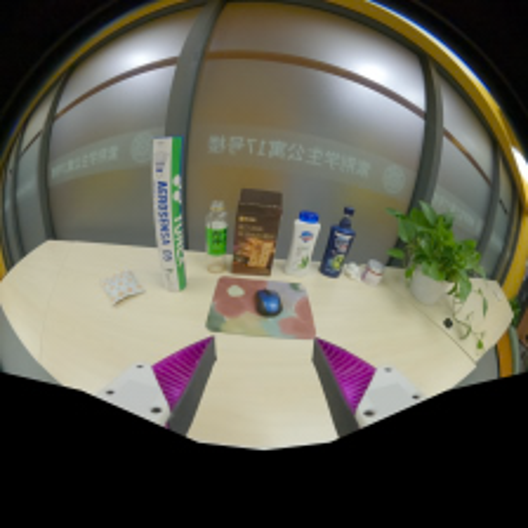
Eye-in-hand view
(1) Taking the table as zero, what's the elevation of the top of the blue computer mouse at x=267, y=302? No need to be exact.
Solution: It reaches 0.04 m.
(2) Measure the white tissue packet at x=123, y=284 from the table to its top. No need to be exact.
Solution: Its top is 0.03 m up.
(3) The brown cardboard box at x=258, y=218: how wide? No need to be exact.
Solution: About 0.11 m.
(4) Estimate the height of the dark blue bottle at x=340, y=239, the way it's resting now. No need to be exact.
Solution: It's 0.18 m tall.
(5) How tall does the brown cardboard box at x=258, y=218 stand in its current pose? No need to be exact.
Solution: Its top is 0.25 m up.
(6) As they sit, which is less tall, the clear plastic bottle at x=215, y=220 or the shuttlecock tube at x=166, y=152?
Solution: The clear plastic bottle is less tall.
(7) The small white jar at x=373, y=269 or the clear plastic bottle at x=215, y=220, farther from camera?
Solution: The small white jar is deeper.
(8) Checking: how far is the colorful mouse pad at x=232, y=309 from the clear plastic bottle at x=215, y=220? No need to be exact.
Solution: Just about 0.24 m.
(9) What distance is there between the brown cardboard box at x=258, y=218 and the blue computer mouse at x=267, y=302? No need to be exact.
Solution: Looks like 0.22 m.
